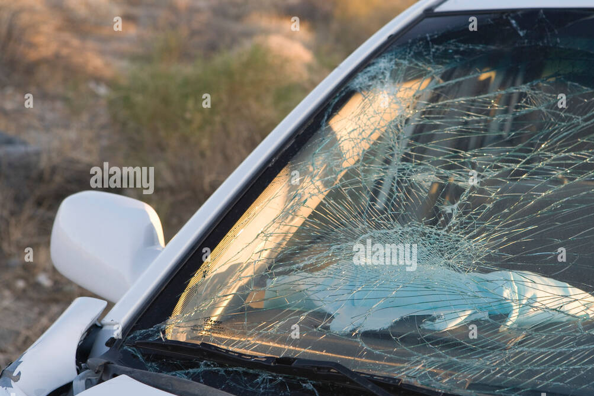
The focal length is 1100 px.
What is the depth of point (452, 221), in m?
1.84
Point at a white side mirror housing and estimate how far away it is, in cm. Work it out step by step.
Position in the image: (105, 241)
Edge pixels: (51, 241), (164, 242)
Size in the image = sqrt((164 - 51)**2 + (242 - 241)**2) = 113 px
Real size ~ 20.0 cm
Depth = focal length * real size / size in the image = 1100 * 20.0 / 113 = 194.7 cm
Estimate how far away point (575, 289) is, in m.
1.70
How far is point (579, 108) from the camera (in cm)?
191.5
